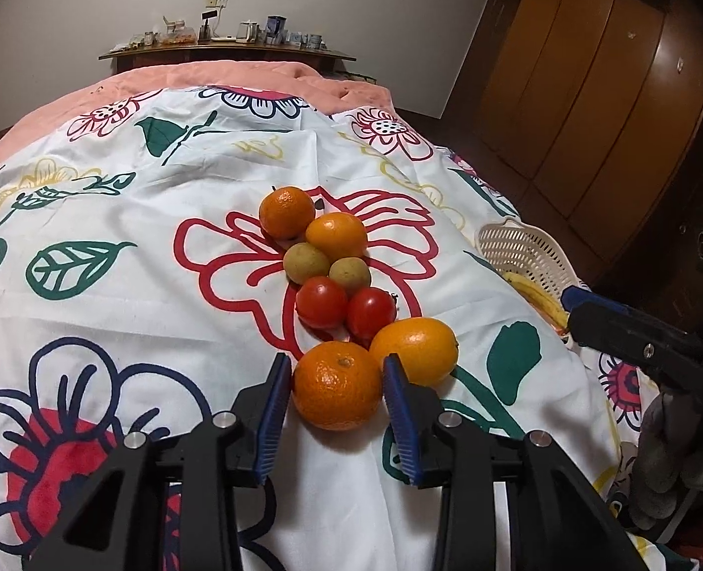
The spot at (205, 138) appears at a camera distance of 11.4 inches.
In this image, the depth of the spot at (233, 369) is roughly 4.8 inches.
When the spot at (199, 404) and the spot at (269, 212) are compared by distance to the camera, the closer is the spot at (199, 404).
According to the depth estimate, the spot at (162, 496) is 2.3 inches from the camera.
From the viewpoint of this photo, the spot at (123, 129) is 13.1 inches away.
